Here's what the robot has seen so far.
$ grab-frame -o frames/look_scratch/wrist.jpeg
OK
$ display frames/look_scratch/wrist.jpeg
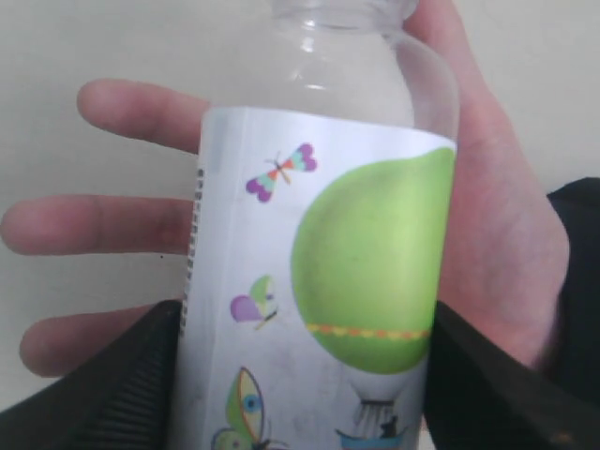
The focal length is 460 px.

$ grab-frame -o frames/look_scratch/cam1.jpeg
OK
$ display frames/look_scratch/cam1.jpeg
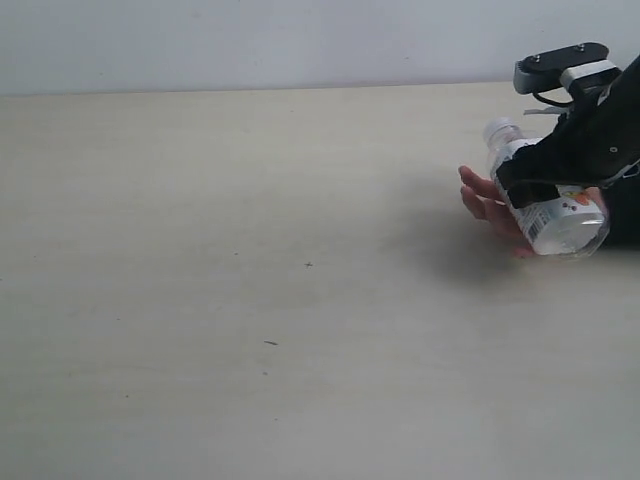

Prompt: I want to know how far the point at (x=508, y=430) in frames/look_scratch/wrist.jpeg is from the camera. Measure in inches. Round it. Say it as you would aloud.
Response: three inches

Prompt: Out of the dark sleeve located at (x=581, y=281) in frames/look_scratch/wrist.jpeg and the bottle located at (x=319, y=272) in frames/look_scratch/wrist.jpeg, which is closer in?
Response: the bottle

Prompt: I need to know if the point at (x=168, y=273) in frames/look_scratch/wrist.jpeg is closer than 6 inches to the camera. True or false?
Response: false

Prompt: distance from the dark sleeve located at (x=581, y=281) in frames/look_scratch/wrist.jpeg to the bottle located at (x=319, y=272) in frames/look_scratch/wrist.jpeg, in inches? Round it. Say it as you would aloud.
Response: four inches

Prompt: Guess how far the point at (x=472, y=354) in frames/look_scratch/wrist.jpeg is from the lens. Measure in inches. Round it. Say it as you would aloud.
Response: three inches

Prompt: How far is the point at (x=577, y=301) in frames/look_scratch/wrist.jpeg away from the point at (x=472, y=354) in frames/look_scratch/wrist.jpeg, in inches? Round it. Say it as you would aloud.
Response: three inches

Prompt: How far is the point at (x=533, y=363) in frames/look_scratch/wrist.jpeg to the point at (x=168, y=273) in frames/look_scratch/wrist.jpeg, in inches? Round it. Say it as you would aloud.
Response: six inches

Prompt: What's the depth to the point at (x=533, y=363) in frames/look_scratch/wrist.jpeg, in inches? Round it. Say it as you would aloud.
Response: five inches

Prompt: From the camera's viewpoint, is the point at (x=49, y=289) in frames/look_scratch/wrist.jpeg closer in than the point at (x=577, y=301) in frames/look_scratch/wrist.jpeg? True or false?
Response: false

